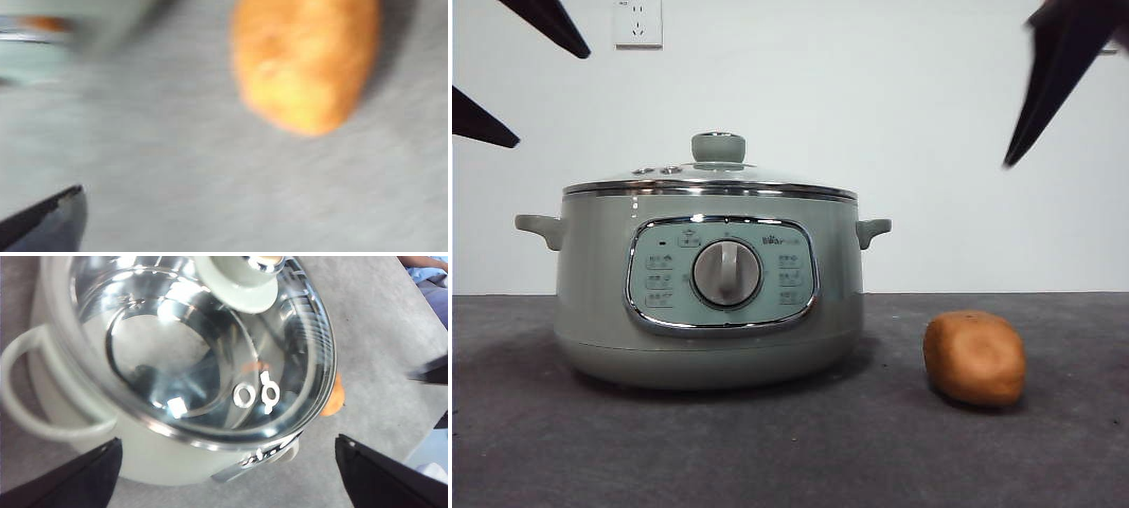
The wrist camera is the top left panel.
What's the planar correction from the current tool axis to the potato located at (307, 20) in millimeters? 11 millimeters to the right / 25 millimeters up.
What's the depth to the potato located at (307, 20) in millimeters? 211 millimeters.
